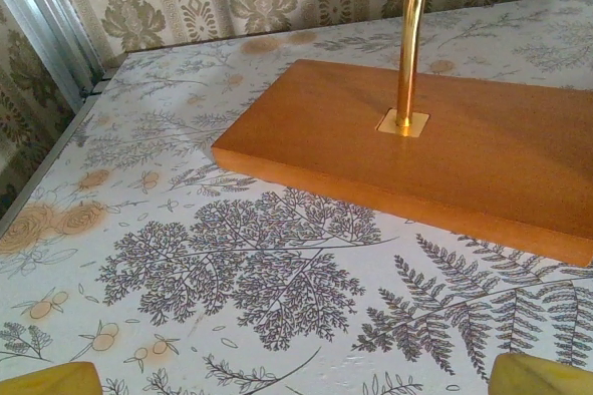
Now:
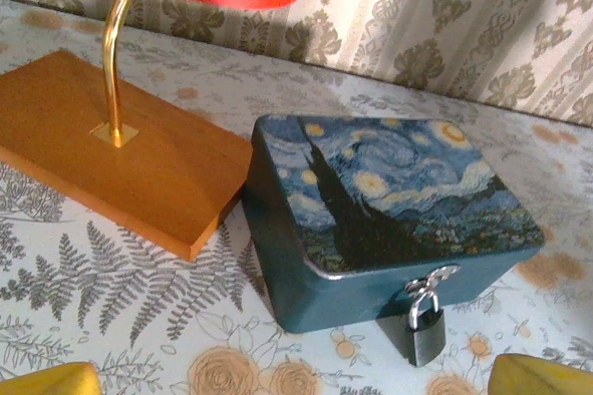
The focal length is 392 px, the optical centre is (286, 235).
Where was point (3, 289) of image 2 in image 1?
[361, 337]
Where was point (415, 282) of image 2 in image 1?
out of view
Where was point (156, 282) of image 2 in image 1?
[553, 303]
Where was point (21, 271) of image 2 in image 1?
[370, 311]
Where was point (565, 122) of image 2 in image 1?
out of view
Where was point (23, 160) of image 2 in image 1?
[318, 177]
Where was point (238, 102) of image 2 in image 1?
[508, 59]
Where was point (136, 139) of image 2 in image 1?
[432, 124]
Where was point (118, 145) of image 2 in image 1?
[415, 135]
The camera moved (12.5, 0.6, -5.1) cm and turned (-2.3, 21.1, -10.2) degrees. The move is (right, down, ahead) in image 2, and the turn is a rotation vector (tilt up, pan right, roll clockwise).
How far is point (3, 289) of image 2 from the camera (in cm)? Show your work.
Same point in image 1: (361, 337)
Lens distortion: small
Without the rotation = (361, 337) rotated by (2.3, -21.1, 10.2) degrees = (198, 320)
Shift in x = 198 - 3 = 195 px
Pixels from centre = 198 - 286 = -88 px
Depth = (focal length * move right - pixels from centre * move ahead) / shift = (392 * 12.5 - (-88) * (-5.1)) / 195 = (4900 - 448.8) / 195 = 4451.2 / 195 = 22.8 cm
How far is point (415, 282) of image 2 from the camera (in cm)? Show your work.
Same point in image 1: out of view, so can't triangulate
Estimated depth ~ 23.7 cm
